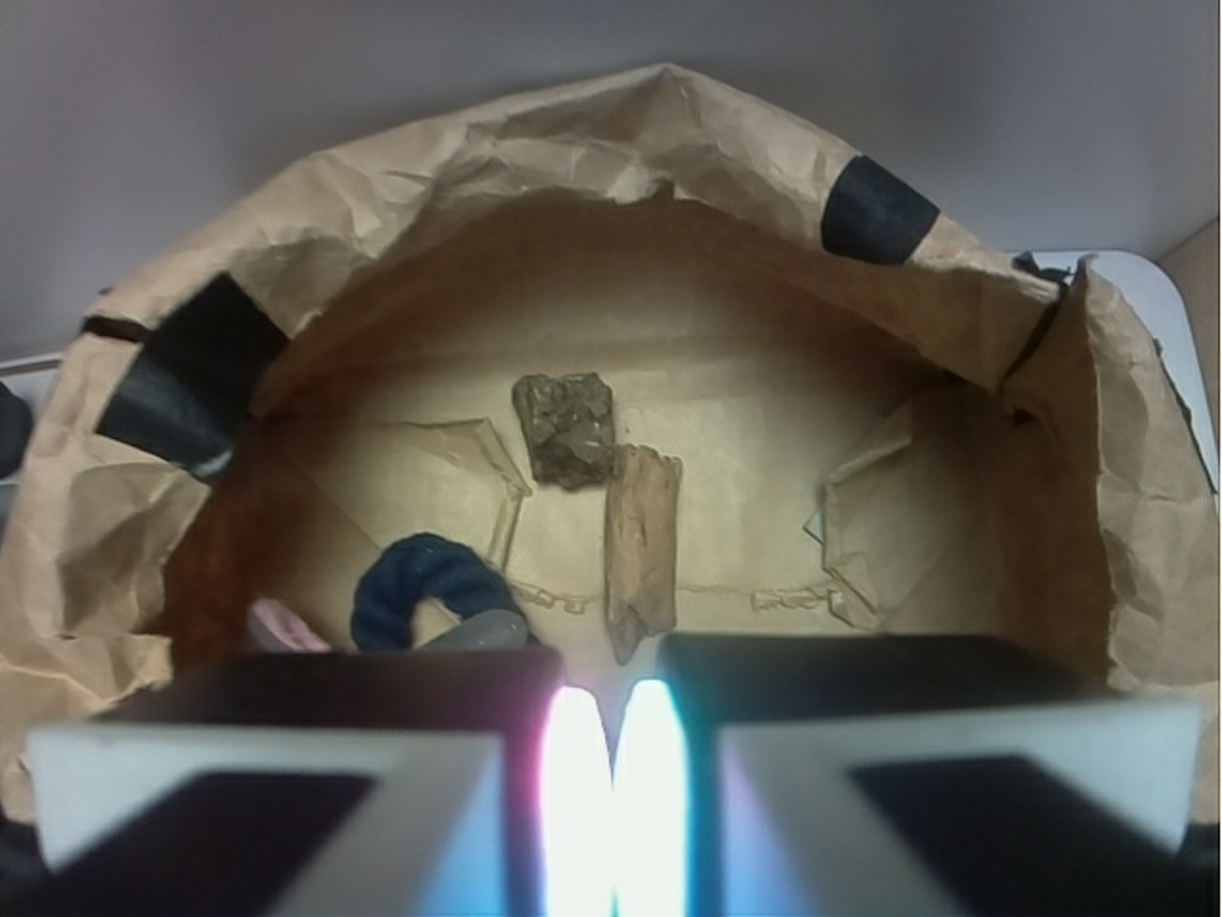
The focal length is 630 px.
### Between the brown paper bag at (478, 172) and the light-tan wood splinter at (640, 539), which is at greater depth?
The light-tan wood splinter.

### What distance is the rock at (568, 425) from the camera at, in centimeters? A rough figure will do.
21 cm.

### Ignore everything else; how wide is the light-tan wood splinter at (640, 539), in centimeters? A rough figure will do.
2 cm.

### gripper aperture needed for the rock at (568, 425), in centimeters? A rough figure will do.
3 cm.

